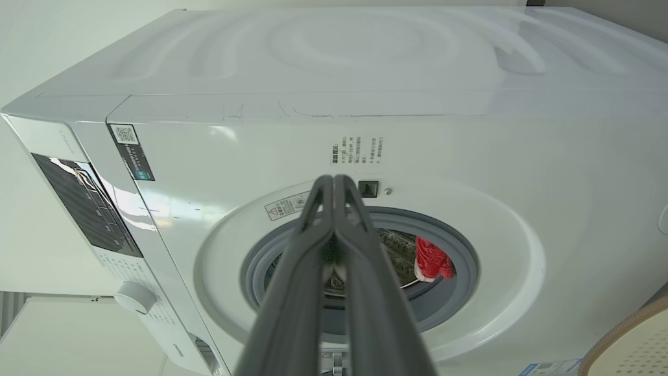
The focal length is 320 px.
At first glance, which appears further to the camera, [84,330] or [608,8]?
[84,330]

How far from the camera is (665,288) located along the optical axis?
18.69 inches

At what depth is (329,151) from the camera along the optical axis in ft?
0.980

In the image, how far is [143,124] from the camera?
279 mm

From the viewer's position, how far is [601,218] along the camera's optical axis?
1.197 ft

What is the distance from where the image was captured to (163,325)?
1.753 ft

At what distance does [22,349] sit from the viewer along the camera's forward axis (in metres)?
1.250

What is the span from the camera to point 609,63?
0.386 m

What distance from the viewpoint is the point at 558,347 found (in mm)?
585

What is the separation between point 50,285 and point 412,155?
73.24 inches

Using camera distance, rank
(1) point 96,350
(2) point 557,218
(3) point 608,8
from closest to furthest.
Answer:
1. (2) point 557,218
2. (3) point 608,8
3. (1) point 96,350

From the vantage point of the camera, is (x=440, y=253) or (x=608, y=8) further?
(x=608, y=8)

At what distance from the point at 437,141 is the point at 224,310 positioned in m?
0.425

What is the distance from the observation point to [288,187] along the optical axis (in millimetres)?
327

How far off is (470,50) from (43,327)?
1.850m

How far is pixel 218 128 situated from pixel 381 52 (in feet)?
0.819

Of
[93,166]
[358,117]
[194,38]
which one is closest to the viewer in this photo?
[358,117]

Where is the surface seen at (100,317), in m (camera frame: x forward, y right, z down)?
(1.346, -0.983, 0.549)

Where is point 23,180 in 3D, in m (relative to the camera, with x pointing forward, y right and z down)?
(1.086, -1.100, -0.024)

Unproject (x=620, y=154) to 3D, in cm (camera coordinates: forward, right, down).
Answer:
(30.8, 28.1, -3.2)

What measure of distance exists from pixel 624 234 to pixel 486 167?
0.229 metres

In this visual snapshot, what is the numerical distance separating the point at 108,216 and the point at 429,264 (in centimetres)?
44.6

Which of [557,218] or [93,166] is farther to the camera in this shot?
[557,218]
